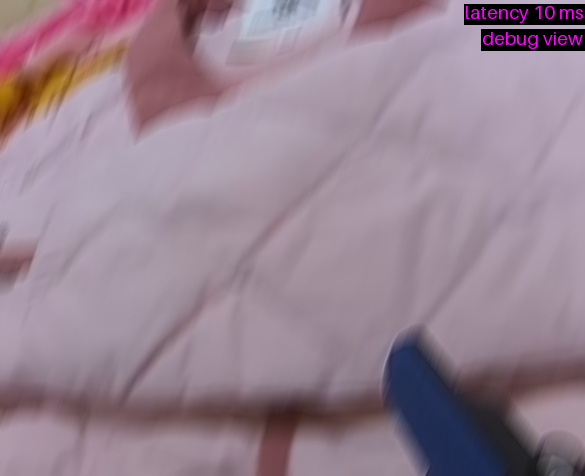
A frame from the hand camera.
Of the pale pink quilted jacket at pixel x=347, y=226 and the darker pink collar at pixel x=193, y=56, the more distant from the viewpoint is the darker pink collar.
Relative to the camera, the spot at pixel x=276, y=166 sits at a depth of 22.2 cm.
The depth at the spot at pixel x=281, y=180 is 21.7 cm.
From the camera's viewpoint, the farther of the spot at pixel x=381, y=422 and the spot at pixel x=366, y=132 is the spot at pixel x=366, y=132.
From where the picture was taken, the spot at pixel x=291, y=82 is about 26.0 cm away.
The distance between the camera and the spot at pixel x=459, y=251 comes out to 18.3 cm.
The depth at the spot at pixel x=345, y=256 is 19.7 cm.
